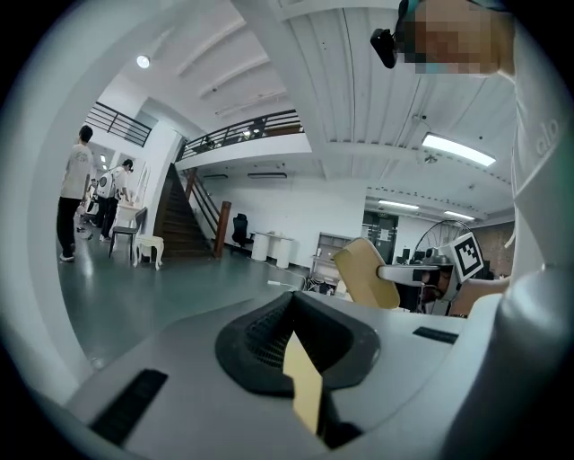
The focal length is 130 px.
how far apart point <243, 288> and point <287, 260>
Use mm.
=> Around 1599 mm.
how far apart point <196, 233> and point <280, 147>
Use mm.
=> Around 2684 mm.
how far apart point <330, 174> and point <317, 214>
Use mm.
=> Around 1093 mm.
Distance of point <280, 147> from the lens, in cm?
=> About 250.5 cm from the camera.
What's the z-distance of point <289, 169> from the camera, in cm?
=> 362.5 cm or so.
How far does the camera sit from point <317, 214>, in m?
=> It's about 3.473 m away.
